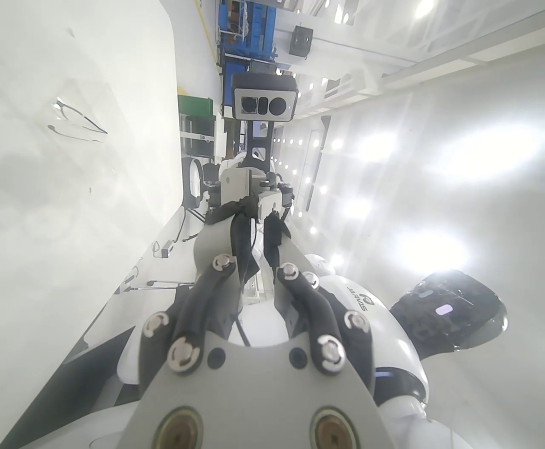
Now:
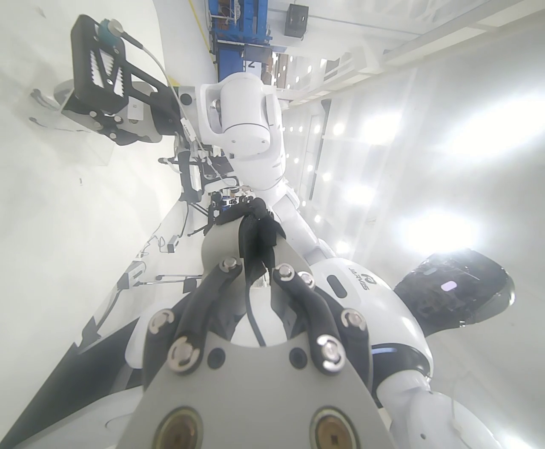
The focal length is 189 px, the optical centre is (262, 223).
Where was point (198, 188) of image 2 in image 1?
[197, 195]
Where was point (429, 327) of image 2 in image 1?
[425, 351]
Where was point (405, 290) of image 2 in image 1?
[401, 312]
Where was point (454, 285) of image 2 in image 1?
[450, 308]
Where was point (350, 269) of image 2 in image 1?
[348, 288]
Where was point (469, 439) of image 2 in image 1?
out of view
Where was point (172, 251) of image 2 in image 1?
[166, 256]
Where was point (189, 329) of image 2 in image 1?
on the gripper
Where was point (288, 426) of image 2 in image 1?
on the gripper
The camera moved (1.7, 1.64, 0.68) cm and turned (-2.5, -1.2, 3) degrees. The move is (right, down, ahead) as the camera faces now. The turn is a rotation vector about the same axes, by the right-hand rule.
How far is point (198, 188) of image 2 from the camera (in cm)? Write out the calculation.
Same point in image 1: (197, 195)
Lens distortion: small
With the camera's turn undone = (197, 195) rotated by (2.5, 1.2, -3) degrees = (199, 190)
Shift in y = 190 - 188 = 2 px, too small to triangulate
Estimated depth ≈ 275.3 cm
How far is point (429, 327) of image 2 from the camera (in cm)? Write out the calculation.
Same point in image 1: (425, 351)
Lens distortion: small
With the camera's turn undone = (425, 351) rotated by (2.5, 1.2, -3) degrees = (434, 333)
Shift in y = 333 - 327 = 6 px, too small to triangulate
Estimated depth ≈ 48.1 cm
